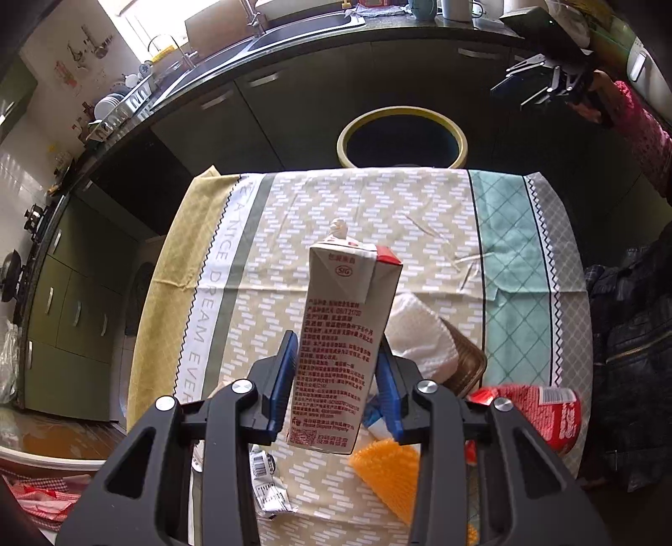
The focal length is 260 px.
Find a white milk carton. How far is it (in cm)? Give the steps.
Position in the image: (345, 349)
Edge pixels: (300, 342), (378, 351)
Size in the image = sqrt((378 - 300)^2 + (351 - 342)^2) = 79 px
Real size: about 3.2 cm
Depth = focal length * real size / size in the image = 260 * 3.2 / 79 = 10.5 cm
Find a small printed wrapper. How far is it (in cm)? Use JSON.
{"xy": [269, 487], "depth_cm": 18.3}
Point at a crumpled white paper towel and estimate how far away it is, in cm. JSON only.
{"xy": [420, 340], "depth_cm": 18.1}
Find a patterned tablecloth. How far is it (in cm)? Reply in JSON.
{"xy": [294, 234], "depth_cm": 30.7}
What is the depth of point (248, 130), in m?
0.745
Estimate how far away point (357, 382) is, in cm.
10.0
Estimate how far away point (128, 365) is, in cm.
118.3
